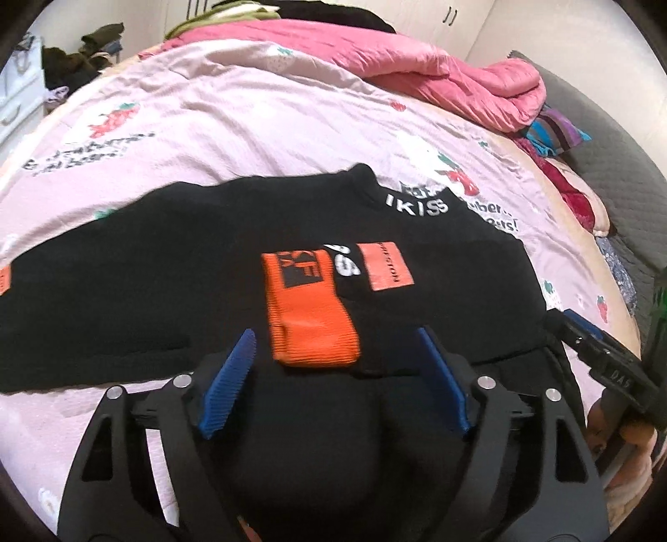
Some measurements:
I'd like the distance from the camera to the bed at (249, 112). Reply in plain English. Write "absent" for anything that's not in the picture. The camera is 12.0 inches from the bed at (249, 112).
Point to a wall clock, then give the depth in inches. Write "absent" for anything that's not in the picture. absent
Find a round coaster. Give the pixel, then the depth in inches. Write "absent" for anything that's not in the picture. absent
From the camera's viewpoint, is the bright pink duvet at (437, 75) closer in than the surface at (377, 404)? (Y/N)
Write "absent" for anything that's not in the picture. N.
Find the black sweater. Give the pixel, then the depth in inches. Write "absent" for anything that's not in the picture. (174, 270), 6.1 inches
